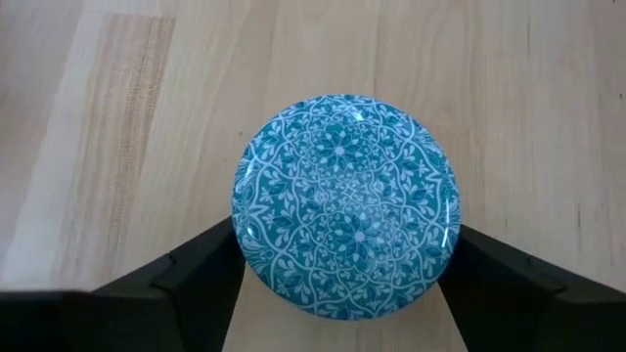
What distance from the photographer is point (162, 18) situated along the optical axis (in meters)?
0.147

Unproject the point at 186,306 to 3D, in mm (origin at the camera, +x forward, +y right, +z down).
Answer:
(63, -25, 27)

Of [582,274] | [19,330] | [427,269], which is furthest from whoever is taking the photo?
[582,274]

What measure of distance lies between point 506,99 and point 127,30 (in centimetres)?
17.2

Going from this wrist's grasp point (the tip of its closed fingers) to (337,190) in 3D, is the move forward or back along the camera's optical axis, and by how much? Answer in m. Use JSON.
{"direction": "back", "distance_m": 0.030}

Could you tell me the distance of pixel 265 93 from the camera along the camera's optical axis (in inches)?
5.38

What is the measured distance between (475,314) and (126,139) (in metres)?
0.142

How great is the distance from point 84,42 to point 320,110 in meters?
0.132

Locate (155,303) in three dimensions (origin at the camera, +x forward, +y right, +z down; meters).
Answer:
(0.054, -0.027, 0.022)

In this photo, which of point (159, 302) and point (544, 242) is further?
point (544, 242)

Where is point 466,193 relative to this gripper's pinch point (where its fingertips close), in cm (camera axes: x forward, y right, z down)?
(1.5, 5.0, -1.1)

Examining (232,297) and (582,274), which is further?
(582,274)

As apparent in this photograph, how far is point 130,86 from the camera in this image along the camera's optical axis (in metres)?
0.140

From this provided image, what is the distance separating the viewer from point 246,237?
0.079 meters

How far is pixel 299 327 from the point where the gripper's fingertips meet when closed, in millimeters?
40

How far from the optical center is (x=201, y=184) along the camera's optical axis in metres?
0.129

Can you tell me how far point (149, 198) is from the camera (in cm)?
12.8

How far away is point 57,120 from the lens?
138 millimetres

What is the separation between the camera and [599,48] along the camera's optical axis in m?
0.136

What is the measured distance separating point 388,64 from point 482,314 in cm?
10.3

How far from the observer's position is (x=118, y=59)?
143 millimetres

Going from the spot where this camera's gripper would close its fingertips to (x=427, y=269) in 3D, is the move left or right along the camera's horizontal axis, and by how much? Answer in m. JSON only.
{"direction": "right", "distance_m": 0.018}

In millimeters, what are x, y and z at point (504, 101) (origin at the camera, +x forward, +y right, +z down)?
(132, 81, -31)

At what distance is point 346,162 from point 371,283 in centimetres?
3.0

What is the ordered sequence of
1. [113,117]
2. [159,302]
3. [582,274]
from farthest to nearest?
[113,117] > [582,274] > [159,302]

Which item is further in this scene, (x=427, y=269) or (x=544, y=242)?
(x=544, y=242)

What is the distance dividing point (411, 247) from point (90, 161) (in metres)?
0.132
